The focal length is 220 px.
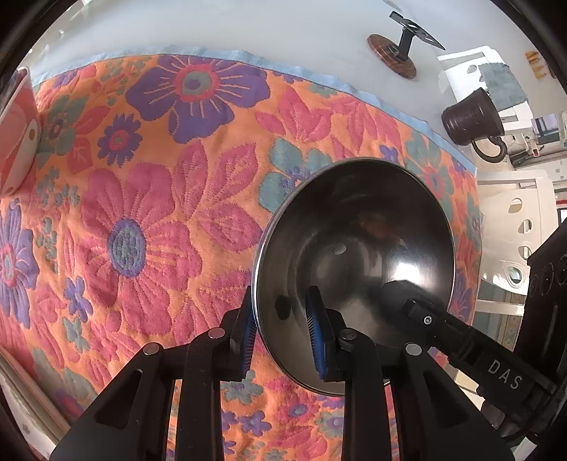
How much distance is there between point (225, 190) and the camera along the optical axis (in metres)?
0.130

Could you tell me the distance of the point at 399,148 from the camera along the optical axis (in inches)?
6.80

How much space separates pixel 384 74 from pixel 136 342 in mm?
364

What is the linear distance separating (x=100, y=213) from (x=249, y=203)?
0.103 meters

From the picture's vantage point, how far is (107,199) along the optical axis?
108 mm

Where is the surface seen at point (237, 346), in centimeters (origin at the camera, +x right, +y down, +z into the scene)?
(-1.6, 4.0, 7.1)

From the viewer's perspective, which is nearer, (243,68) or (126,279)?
(126,279)

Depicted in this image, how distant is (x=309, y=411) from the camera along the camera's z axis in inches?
5.51

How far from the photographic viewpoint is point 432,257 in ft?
0.373

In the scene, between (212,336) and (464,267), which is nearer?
(212,336)

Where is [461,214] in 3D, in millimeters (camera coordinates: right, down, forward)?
(229, -30, 204)

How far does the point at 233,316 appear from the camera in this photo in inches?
3.52

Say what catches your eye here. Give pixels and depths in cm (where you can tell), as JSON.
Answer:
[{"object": "dark mug", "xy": [471, 120]}, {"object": "blue bowl", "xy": [354, 248], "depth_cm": 13.3}, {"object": "wooden disc", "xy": [393, 53]}, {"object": "floral cloth", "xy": [141, 213], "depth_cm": 11.5}]

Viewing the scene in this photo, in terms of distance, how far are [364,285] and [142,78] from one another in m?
0.232

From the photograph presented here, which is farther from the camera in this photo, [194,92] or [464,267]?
[464,267]

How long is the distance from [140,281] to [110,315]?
0.036 m

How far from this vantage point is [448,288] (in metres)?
0.103

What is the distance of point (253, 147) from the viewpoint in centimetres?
13.6
